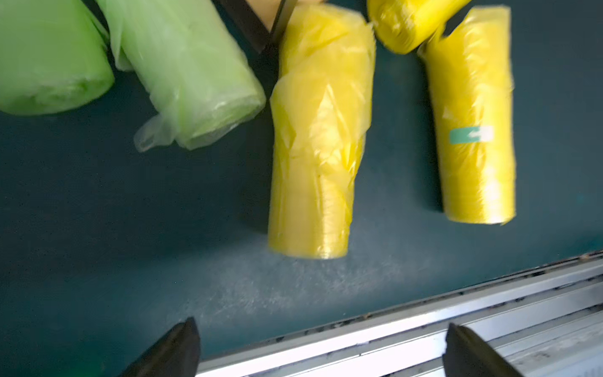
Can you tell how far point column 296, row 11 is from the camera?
0.16 metres
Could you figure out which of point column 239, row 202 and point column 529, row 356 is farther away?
point column 529, row 356
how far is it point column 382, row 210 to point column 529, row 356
0.21 metres
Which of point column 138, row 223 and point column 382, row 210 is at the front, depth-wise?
point column 138, row 223
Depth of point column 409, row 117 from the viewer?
0.22 metres
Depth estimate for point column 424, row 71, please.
0.22 metres
